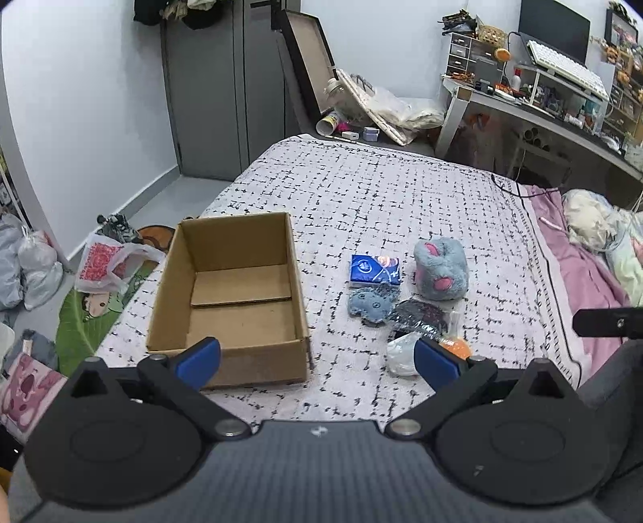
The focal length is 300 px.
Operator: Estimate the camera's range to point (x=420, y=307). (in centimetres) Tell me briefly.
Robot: From the viewpoint of this photo, point (x=420, y=307) is 33.8cm away.
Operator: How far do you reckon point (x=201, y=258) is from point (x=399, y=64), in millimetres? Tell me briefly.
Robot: Measured in 3D, the distance from point (x=201, y=258) to point (x=399, y=64) is 1097mm.
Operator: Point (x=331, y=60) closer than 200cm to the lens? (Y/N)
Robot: Y.
